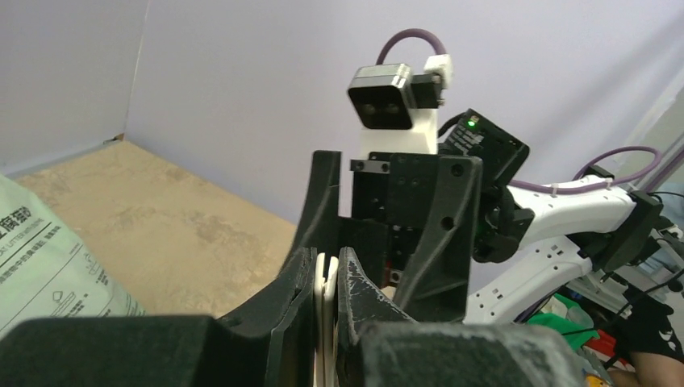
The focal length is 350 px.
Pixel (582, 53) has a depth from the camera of 63.5 centimetres.
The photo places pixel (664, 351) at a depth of 129.6 centimetres.
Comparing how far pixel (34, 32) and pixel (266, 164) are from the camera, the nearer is pixel (34, 32).
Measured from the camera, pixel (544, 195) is 39.2 centimetres away.
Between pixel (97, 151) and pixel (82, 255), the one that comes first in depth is pixel (82, 255).
